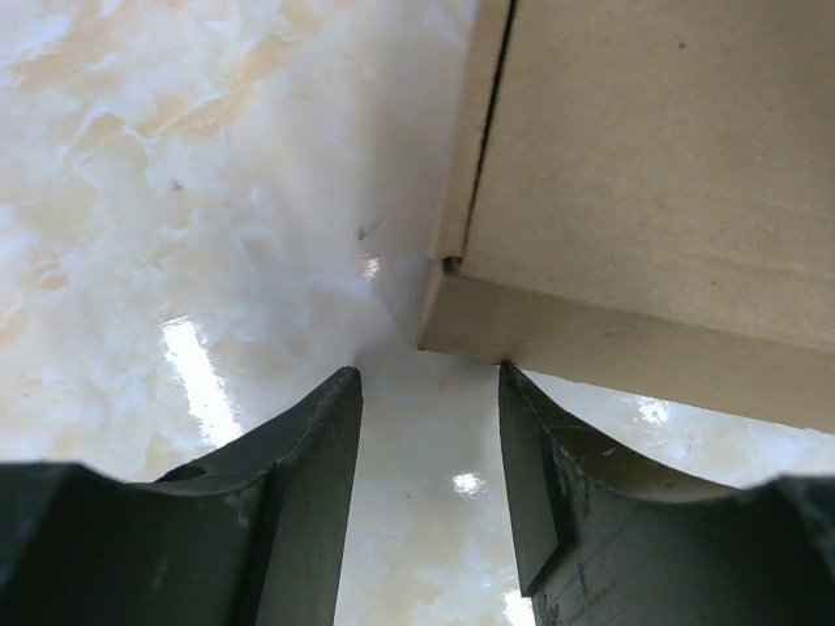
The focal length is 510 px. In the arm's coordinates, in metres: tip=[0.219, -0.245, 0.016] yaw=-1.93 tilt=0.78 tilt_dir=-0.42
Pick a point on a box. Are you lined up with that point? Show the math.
Box: pixel (626, 196)
Spot straight below the gripper: (426, 375)
Gap right in the picture ~ 0.035 m
Gap up in the picture ~ 0.046 m
Picture right, in the arm's axes = (cos(yaw), sin(yaw)) = (cos(-1.93), sin(-1.93)) = (-0.352, -0.936)
Picture up, in the arm's axes = (-sin(yaw), cos(yaw)) = (0.936, -0.352)
Move = gap right * picture right + gap up * picture up = 0.035 * (-0.352, -0.936) + 0.046 * (0.936, -0.352) = (0.031, -0.049) m
Target = tip + move = (0.219, -0.245) + (0.031, -0.049) = (0.250, -0.294) m
Length of the move = sqrt(0.031**2 + (-0.049)**2) = 0.058 m
Lined up (within 0.02 m)? 0.058 >= 0.02, so no
